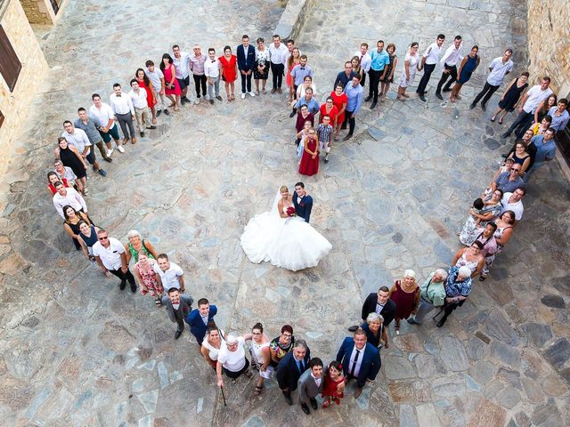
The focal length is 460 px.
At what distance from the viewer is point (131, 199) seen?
9898 millimetres

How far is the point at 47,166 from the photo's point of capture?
415 inches

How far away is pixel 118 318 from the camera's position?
26.5 feet

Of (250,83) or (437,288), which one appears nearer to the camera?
(437,288)

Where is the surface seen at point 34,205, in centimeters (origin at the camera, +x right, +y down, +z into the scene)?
(-526, -16, 973)

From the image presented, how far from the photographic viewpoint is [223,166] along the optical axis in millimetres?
10609

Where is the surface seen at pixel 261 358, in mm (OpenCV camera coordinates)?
(-338, 2075, 6641)

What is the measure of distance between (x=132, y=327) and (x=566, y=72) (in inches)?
423

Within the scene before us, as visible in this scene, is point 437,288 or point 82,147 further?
point 82,147

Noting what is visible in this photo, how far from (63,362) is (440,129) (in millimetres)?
9647

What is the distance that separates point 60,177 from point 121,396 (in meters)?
4.17

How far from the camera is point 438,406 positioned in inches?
285

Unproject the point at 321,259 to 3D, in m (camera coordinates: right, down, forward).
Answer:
(0.69, 0.88, 8.91)

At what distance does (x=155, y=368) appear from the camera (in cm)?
752

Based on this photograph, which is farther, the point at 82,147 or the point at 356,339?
the point at 82,147

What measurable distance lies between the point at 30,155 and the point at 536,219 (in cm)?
1137

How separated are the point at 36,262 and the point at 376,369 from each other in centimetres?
656

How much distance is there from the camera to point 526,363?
25.4ft

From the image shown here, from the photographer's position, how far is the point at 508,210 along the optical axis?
834 centimetres

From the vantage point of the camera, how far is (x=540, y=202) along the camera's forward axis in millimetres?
9953

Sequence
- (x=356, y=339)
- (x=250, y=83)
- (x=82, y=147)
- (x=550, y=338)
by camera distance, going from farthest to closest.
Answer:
(x=250, y=83) → (x=82, y=147) → (x=550, y=338) → (x=356, y=339)

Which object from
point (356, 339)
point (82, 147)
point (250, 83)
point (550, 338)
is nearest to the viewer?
point (356, 339)

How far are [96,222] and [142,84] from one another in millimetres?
3292
